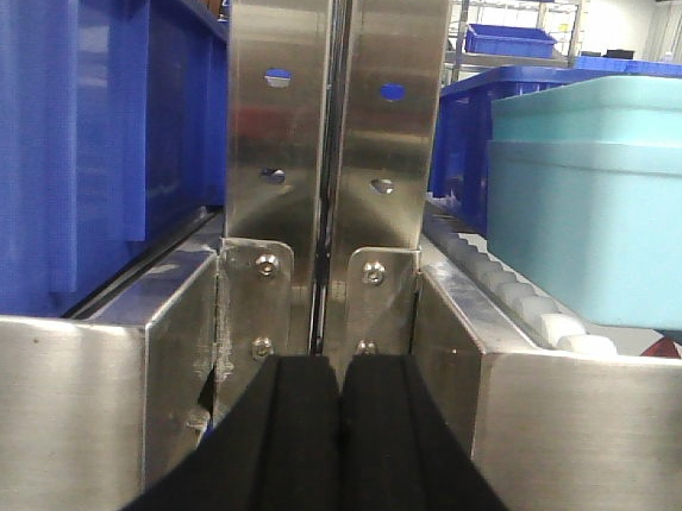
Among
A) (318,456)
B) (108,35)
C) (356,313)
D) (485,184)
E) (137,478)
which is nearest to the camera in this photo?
(318,456)

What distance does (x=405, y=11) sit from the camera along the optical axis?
26.2 centimetres

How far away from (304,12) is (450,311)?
0.482ft

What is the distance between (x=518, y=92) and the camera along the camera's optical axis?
0.526 m

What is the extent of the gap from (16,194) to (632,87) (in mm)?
277

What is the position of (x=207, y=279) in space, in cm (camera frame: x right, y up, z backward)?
(-6.3, -1.1, -27.8)

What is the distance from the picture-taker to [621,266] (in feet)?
1.006

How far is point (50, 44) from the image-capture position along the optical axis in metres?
0.206

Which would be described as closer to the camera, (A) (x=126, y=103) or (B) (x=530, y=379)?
(B) (x=530, y=379)

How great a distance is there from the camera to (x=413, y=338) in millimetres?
333

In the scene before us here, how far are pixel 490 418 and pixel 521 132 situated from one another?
0.904 feet

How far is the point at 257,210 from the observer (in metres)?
0.308

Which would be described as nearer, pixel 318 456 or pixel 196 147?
pixel 318 456

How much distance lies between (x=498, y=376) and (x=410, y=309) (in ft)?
0.406

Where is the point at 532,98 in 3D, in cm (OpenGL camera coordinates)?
(13.2, 10.9, -40.6)

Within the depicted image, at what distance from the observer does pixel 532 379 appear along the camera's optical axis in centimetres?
20.3

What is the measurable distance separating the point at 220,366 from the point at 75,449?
0.132 meters

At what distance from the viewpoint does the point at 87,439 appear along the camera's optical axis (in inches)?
7.45

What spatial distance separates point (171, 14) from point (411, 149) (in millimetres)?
187

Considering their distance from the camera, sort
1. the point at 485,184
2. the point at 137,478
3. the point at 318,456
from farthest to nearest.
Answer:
the point at 485,184, the point at 137,478, the point at 318,456

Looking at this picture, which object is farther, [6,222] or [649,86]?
[649,86]

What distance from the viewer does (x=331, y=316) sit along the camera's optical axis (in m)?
0.321

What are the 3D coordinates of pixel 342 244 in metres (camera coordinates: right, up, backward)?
(0.001, 0.006, -0.305)
